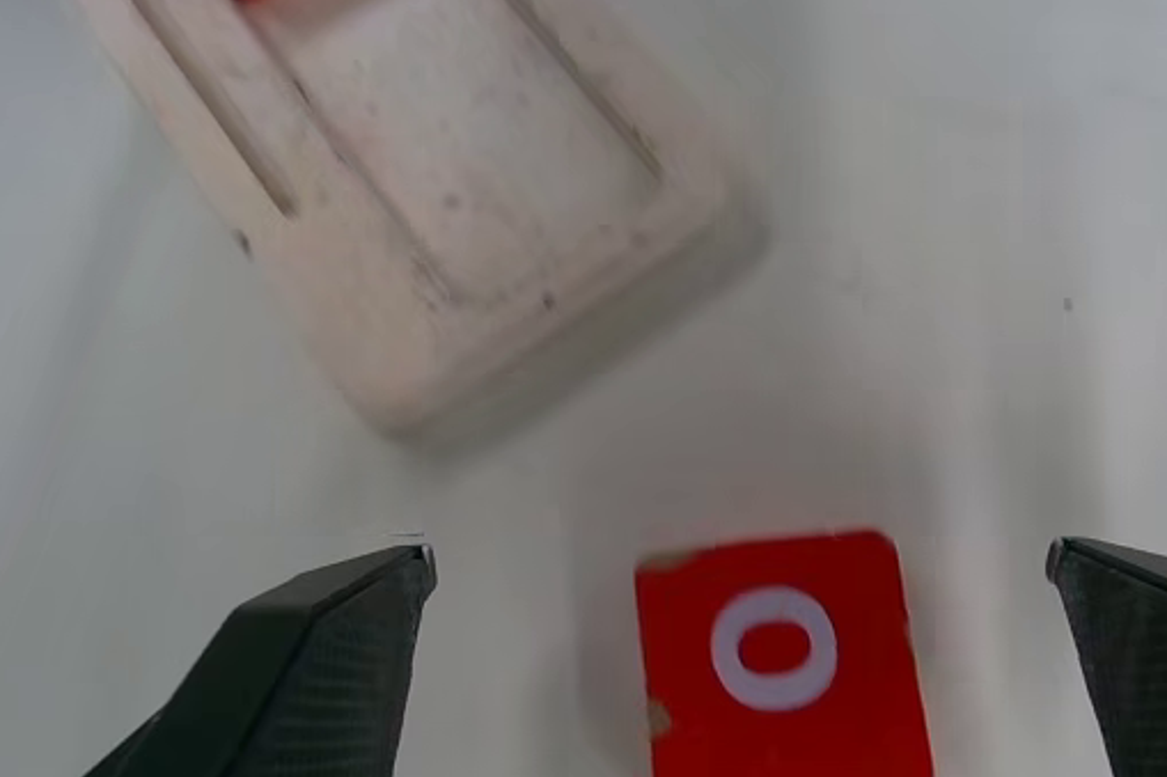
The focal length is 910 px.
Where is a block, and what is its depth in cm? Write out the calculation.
Location: (785, 675)
Endpoints: (648, 691), (914, 660)
Size in the image = sqrt((914 - 648)^2 + (691 - 660)^2) = 268 px
Actual size ≈ 3.2 cm
Depth = focal length * actual size / size in the image = 910 * 3.2 / 268 = 10.9 cm
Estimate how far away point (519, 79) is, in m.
0.14
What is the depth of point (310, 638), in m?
0.07
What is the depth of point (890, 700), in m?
0.11
